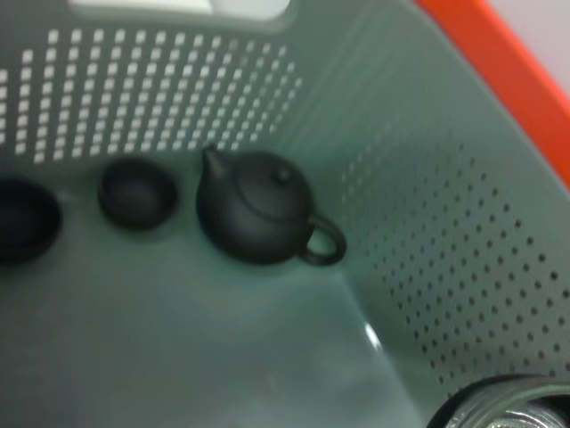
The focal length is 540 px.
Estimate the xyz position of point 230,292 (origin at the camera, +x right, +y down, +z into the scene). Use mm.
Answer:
(-38, 49, 344)

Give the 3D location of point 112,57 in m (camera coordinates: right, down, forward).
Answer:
(-0.088, -0.079, 0.269)

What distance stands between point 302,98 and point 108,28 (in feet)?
0.441

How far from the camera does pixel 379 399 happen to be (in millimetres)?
346

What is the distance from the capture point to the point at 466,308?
30.8 centimetres

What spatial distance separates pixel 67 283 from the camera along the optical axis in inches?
11.97

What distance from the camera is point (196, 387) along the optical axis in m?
0.300

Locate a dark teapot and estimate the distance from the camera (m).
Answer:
(259, 206), 0.332 m

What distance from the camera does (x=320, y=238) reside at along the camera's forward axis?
1.257ft

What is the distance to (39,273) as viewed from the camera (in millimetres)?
300

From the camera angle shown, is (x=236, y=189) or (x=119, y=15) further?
(x=236, y=189)

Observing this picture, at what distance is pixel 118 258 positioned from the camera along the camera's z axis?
1.068 ft

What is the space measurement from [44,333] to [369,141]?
217 millimetres

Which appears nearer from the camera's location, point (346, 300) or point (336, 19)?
point (336, 19)

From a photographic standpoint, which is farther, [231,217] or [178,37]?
[231,217]

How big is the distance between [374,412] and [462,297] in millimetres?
94

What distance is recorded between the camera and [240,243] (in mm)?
331

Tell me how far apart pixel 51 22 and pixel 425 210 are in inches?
8.55
